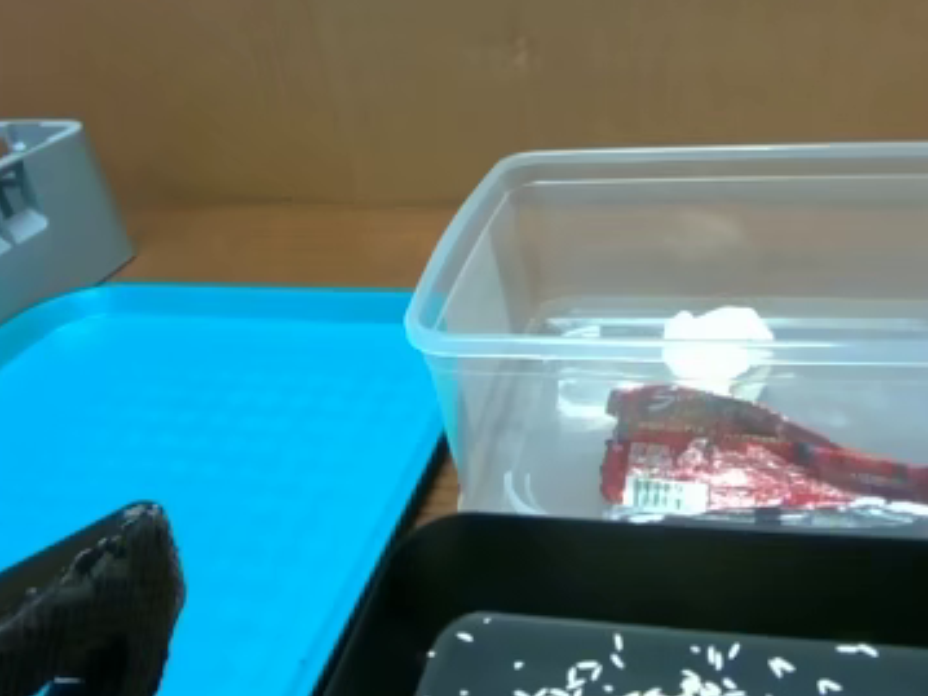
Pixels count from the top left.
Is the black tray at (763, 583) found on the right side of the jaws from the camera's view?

yes

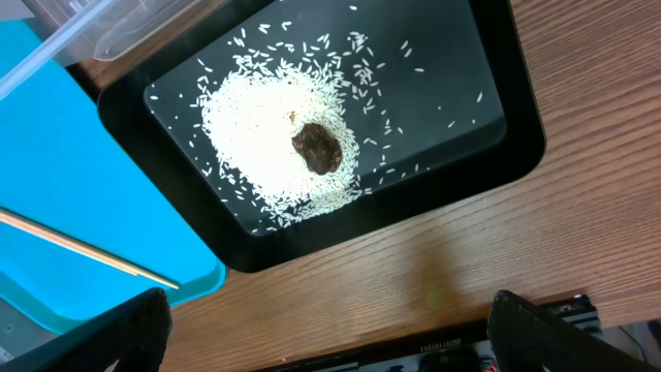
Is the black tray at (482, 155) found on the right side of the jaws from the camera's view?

yes

